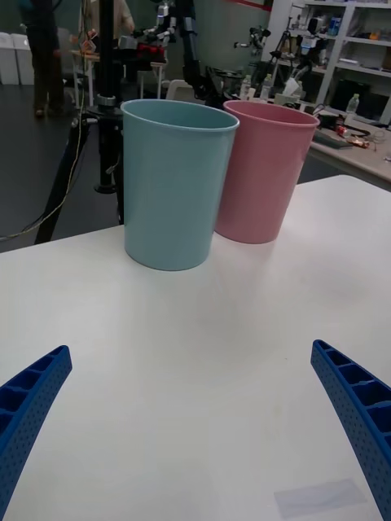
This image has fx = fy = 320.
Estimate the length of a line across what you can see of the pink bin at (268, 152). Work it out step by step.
Physical size ≈ 26.4 cm
Edge pixels: (256, 243), (272, 105)
Size in the image = √((272 - 256)² + (243 - 105)²) = 139 px
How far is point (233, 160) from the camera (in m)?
0.534
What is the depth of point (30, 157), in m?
3.055
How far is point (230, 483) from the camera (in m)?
0.266
